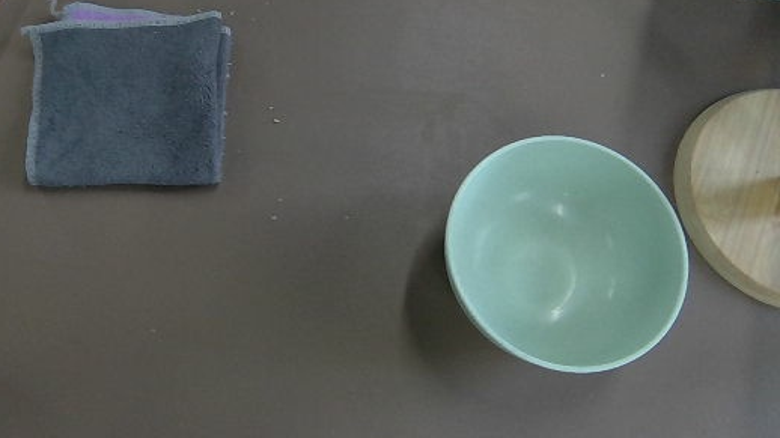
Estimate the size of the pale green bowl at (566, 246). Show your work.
Real size ≈ 13.3 cm
Edge pixels: (446, 254), (687, 254)
Apparent size = 687 - 446 = 241 px
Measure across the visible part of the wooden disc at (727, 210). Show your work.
Real size ≈ 12.3 cm
Edge pixels: (727, 98), (727, 279)
Apparent size = 279 - 98 = 181 px
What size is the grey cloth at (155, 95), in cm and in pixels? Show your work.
Real size ≈ 12.5 cm
Edge pixels: (33, 95), (225, 95)
Apparent size = 225 - 33 = 192 px
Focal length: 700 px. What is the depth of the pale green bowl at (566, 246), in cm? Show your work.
Distance from the camera = focal length · real size / apparent size = 700 · 13.3 / 241 = 38.6 cm
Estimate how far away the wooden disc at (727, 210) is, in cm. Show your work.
Distance from the camera = focal length · real size / apparent size = 700 · 12.3 / 181 = 47.6 cm
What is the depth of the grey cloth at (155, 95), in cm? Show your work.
Distance from the camera = focal length · real size / apparent size = 700 · 12.5 / 192 = 45.6 cm
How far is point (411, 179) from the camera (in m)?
0.455
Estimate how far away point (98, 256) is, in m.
0.434
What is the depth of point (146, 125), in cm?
45.2
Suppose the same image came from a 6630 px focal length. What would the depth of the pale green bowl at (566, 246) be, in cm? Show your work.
Distance from the camera = focal length · real size / apparent size = 6630 · 13.3 / 241 = 365.9 cm
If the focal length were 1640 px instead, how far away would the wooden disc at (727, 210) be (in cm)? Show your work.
Distance from the camera = focal length · real size / apparent size = 1640 · 12.3 / 181 = 111.4 cm
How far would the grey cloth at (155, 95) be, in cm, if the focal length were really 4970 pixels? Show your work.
Distance from the camera = focal length · real size / apparent size = 4970 · 12.5 / 192 = 323.6 cm
